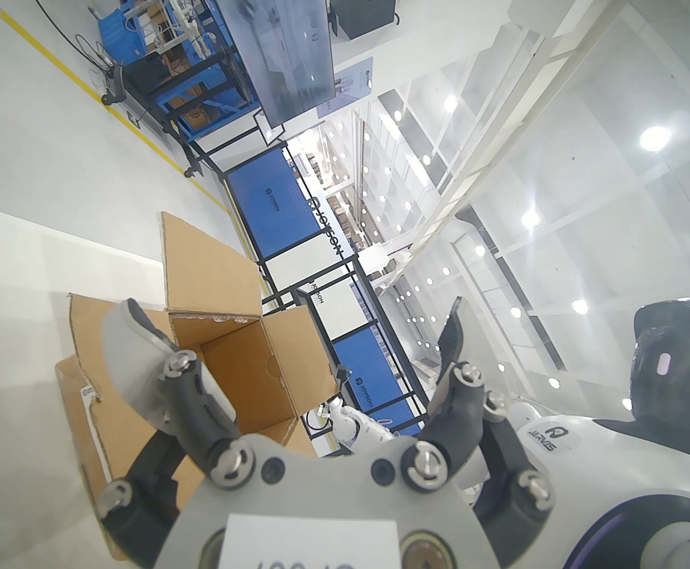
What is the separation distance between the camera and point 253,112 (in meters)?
2.89

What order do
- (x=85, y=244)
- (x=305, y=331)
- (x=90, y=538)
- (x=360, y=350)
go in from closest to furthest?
(x=90, y=538) < (x=85, y=244) < (x=305, y=331) < (x=360, y=350)

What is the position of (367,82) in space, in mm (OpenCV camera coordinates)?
(502, -2757, 3331)

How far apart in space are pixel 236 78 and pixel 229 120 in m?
0.68

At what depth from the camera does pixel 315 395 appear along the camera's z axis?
1.882ft

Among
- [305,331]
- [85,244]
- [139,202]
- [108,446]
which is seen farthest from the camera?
[139,202]

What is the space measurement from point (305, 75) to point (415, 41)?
1.90m

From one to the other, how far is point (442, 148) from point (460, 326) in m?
6.10

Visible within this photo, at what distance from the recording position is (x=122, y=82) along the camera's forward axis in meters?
1.68

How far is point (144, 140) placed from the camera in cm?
195.0

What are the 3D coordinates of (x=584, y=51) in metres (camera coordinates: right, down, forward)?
(3.516, -3.285, 3.060)

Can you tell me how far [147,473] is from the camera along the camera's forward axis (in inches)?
2.89

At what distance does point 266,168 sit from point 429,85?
3.36 m

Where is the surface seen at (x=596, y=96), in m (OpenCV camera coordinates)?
(3.822, -2.756, 3.260)

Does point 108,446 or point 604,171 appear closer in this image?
point 108,446

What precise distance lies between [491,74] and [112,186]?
5.39m

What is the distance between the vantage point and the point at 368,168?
588.6 cm

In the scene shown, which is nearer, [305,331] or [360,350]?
[305,331]

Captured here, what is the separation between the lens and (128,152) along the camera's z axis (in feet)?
5.49

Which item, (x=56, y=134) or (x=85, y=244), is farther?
(x=56, y=134)

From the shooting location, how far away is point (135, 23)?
1928 millimetres

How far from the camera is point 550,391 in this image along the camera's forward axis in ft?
17.00

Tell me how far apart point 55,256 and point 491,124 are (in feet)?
18.18
